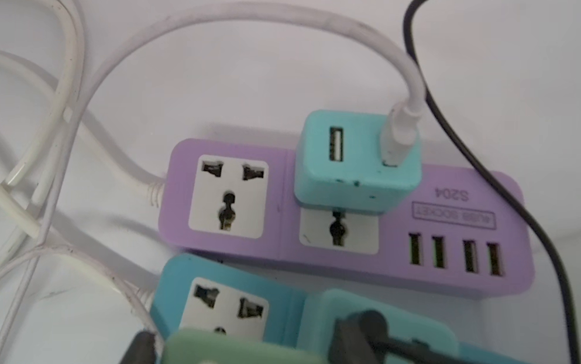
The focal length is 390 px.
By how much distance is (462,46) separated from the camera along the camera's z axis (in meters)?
0.247

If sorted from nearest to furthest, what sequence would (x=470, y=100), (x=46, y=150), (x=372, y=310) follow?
1. (x=372, y=310)
2. (x=46, y=150)
3. (x=470, y=100)

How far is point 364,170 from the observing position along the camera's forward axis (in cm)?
14.4

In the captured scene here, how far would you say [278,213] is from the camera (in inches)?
7.07

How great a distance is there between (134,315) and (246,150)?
90 mm

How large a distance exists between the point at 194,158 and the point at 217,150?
1.2 centimetres

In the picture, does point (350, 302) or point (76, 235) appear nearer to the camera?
point (350, 302)

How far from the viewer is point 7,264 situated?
174 millimetres

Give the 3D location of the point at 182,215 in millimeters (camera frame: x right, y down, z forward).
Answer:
(-50, 14, 174)

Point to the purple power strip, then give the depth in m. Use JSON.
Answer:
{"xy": [461, 223], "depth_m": 0.186}

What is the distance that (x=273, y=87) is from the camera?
0.747 ft

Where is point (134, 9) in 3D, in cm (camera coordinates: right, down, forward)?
(-10.3, -10.6, 23.6)

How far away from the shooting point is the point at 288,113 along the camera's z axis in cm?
22.4

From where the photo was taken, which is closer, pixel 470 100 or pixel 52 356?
pixel 52 356

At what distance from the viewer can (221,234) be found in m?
0.174

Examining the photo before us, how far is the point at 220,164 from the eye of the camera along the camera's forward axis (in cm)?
18.6

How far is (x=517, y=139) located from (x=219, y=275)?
17.4 cm

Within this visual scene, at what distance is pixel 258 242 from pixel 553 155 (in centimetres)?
16.4
